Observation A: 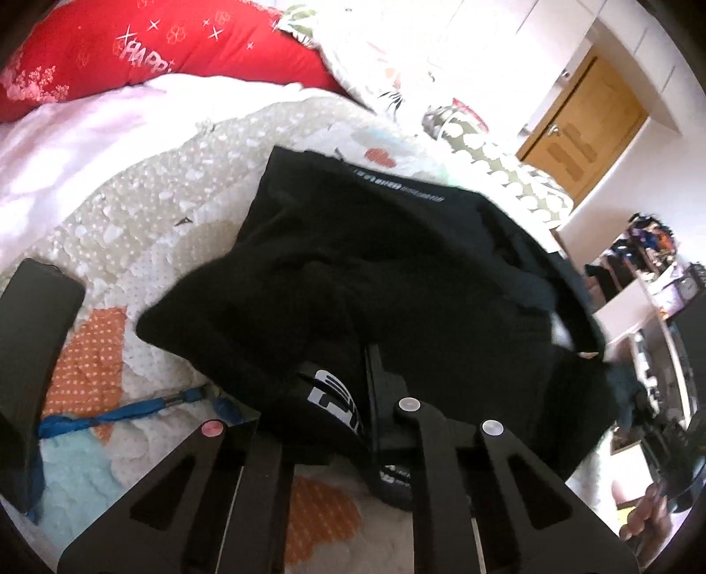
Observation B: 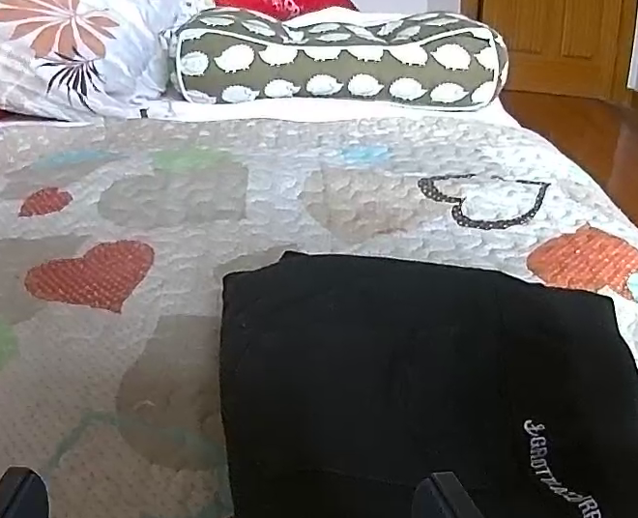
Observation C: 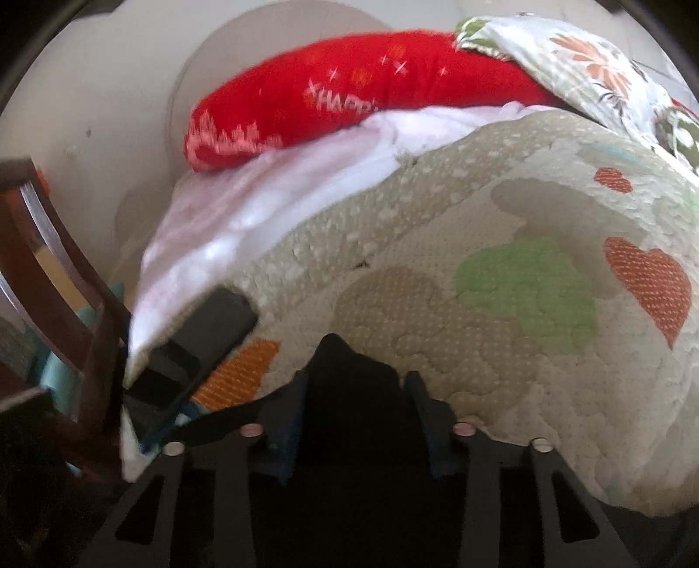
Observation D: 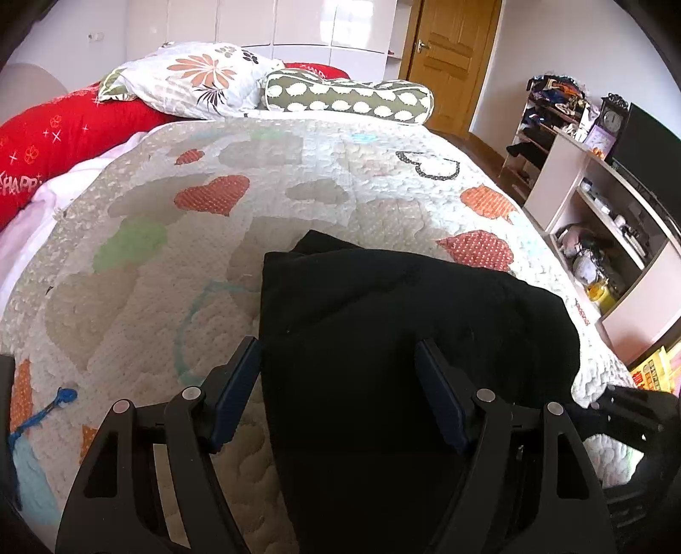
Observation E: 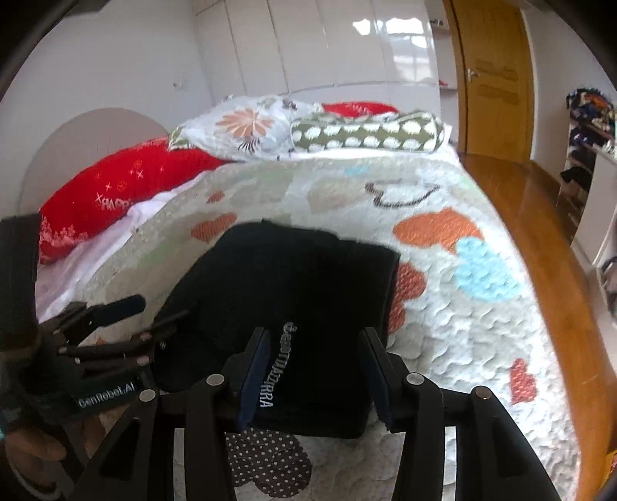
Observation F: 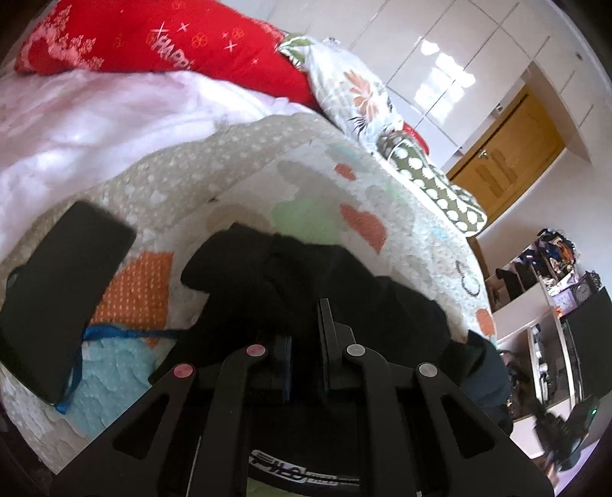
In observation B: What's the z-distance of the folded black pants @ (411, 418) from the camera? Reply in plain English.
The camera sees the folded black pants @ (411, 418) at a depth of 230 millimeters.
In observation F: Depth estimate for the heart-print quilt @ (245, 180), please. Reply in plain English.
The range from the camera to the heart-print quilt @ (245, 180) is 280 millimeters.
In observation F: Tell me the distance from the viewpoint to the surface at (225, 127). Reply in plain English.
Looking through the camera, the surface at (225, 127) is about 325 millimeters away.
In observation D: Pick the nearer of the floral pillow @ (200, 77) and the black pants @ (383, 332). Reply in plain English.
Looking at the floral pillow @ (200, 77) and the black pants @ (383, 332), the camera sits closer to the black pants.
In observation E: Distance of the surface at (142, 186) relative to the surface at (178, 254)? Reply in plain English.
The distance separating the surface at (178, 254) and the surface at (142, 186) is roughly 517 millimeters.
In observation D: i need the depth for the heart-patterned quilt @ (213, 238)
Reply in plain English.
The heart-patterned quilt @ (213, 238) is at a depth of 218 millimeters.
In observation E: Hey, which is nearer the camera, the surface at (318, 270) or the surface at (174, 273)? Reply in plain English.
Comparing the surface at (318, 270) and the surface at (174, 273), the smaller distance from the camera belongs to the surface at (318, 270).
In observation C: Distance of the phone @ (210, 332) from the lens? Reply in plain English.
The estimated depth of the phone @ (210, 332) from the camera is 210 millimeters.
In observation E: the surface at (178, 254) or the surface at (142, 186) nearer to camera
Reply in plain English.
Checking the surface at (178, 254) against the surface at (142, 186), the one with less depth is the surface at (178, 254).
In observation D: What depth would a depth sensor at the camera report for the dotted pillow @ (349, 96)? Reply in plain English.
By my estimate, the dotted pillow @ (349, 96) is 492 millimeters from the camera.
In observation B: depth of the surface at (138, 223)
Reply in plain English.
The camera sees the surface at (138, 223) at a depth of 451 millimeters.
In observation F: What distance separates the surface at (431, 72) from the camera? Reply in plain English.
The z-distance from the camera to the surface at (431, 72) is 1324 millimeters.
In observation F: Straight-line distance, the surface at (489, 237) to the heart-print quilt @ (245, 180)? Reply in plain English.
The actual distance between the surface at (489, 237) and the heart-print quilt @ (245, 180) is close to 3328 millimeters.
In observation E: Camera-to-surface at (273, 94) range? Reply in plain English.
The distance between the lens and the surface at (273, 94) is 1724 millimeters.
